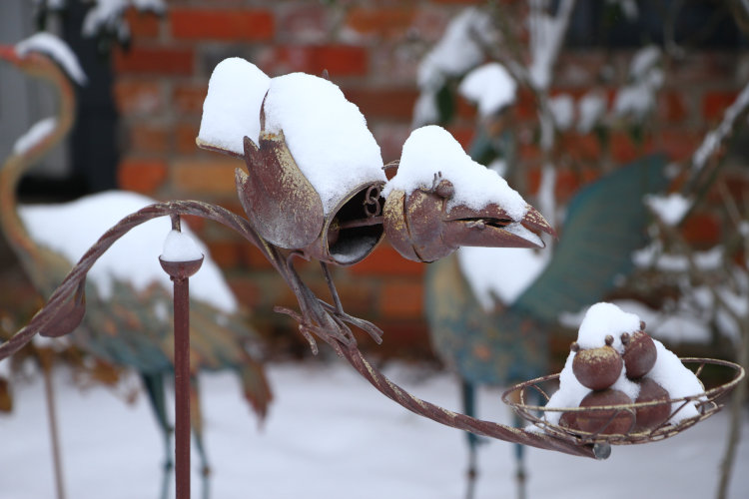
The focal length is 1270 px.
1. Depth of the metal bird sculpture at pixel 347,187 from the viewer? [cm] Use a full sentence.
Seen from the camera, the metal bird sculpture at pixel 347,187 lies at a depth of 96.6 cm.
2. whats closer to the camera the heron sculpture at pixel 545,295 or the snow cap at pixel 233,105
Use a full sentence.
Depth-wise, of the heron sculpture at pixel 545,295 and the snow cap at pixel 233,105, the nearer is the snow cap.
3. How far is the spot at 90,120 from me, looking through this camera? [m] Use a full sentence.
Seen from the camera, the spot at 90,120 lies at a depth of 2.457 m.
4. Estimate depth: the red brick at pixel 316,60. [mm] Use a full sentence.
In this image, the depth of the red brick at pixel 316,60 is roughly 2319 mm.
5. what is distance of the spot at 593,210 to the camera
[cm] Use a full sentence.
The camera sees the spot at 593,210 at a depth of 161.3 cm.
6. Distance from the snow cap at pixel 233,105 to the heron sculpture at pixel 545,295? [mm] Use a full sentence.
The straight-line distance between the heron sculpture at pixel 545,295 and the snow cap at pixel 233,105 is 723 mm.
